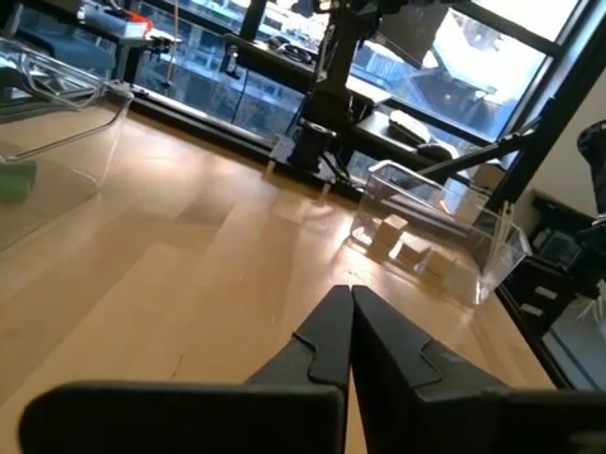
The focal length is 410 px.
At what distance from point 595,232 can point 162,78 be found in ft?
9.25

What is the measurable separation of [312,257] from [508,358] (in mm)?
270

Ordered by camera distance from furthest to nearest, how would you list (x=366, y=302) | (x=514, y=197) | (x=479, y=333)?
(x=514, y=197) → (x=479, y=333) → (x=366, y=302)

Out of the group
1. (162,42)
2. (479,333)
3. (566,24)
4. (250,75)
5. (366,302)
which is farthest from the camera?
(566,24)

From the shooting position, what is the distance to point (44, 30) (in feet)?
9.00

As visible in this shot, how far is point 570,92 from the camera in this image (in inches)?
25.74

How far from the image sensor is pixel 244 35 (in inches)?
48.61

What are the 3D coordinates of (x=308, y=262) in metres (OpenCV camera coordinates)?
(0.007, 0.044, 0.501)

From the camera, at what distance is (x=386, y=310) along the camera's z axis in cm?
8.6

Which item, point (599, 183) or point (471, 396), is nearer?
point (471, 396)

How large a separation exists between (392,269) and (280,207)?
7.34 inches

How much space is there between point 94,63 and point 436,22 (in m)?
2.52

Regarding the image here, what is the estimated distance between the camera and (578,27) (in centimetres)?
309.8

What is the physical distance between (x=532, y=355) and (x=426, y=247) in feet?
0.65

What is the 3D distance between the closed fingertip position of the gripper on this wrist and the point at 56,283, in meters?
0.29

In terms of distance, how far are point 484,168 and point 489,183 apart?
31mm

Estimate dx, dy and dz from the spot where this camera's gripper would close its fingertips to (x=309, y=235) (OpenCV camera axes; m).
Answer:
(-0.002, -0.008, 0.460)

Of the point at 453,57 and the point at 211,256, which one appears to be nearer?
the point at 211,256

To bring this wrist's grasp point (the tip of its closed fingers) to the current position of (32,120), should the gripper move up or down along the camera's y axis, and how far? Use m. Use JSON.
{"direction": "up", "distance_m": 0.160}

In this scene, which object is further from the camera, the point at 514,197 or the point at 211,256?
the point at 514,197

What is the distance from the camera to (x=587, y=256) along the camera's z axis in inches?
31.13

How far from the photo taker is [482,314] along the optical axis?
0.57m

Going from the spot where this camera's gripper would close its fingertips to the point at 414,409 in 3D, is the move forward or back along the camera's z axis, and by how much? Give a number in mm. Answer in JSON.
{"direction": "back", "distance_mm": 55}

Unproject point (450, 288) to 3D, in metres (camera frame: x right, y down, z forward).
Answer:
(0.221, 0.092, 0.608)

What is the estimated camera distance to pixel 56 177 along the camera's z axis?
1.399 ft

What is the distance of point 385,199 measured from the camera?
23.44 inches

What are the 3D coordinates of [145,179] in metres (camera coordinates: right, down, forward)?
(-0.202, -0.061, 0.527)
